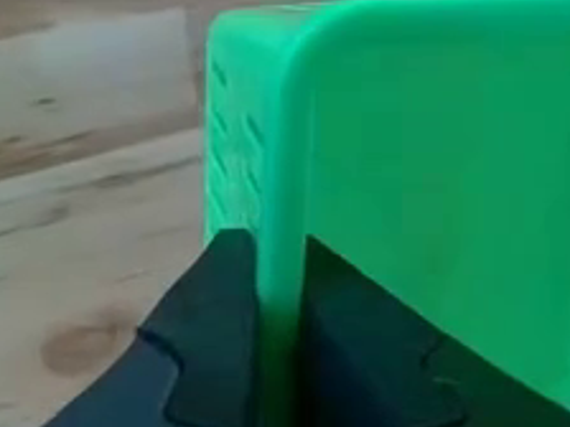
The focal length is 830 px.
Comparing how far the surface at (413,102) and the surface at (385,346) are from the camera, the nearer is the surface at (385,346).
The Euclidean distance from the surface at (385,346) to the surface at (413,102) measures 10 cm.
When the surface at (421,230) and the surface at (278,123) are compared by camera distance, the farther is the surface at (421,230).
